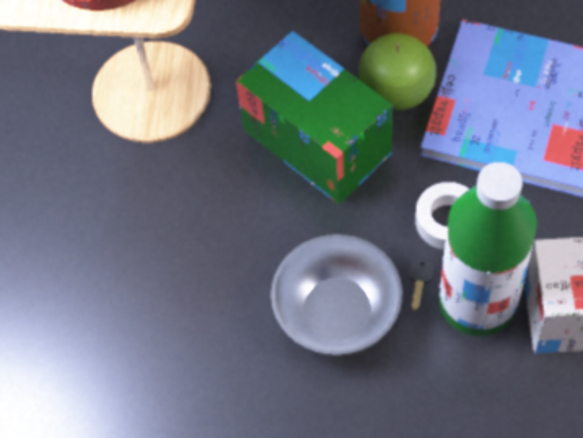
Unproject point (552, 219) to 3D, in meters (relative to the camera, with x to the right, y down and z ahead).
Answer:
(0.222, 0.000, 1.068)

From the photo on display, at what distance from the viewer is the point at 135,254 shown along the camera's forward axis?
3.521 ft

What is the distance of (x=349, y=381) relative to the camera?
1009 mm

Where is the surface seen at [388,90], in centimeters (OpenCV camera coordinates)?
(8.3, -11.1, 108.3)

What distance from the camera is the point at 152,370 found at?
1023 mm

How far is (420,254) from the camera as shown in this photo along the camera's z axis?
1.059 metres

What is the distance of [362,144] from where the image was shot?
1.039m

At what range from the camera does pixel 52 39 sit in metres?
1.184

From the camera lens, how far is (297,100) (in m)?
1.043

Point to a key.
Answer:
(420, 277)

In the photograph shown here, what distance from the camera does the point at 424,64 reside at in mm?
1084
